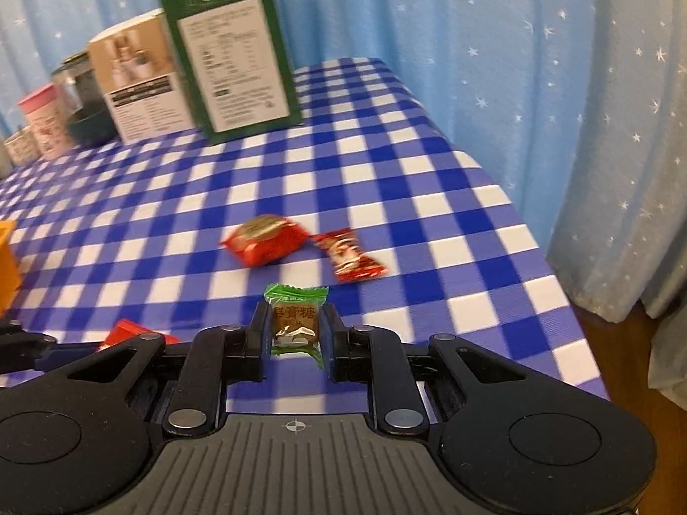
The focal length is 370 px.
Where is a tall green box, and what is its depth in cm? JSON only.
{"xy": [223, 22], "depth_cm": 36.3}
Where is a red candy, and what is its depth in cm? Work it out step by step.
Location: (264, 239)
Edges: (236, 254), (295, 223)
Span in the image = sqrt((295 - 236)^2 + (254 - 223)^2) = 67 px
Actual span: about 5.0 cm
Distance from the camera = focal length * actual span / span in the image = 370 * 5.0 / 67 = 27.6 cm
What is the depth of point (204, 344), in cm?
8.5
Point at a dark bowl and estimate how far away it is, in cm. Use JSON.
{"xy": [91, 125], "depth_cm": 56.2}
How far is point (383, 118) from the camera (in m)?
0.419
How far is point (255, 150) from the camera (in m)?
0.424
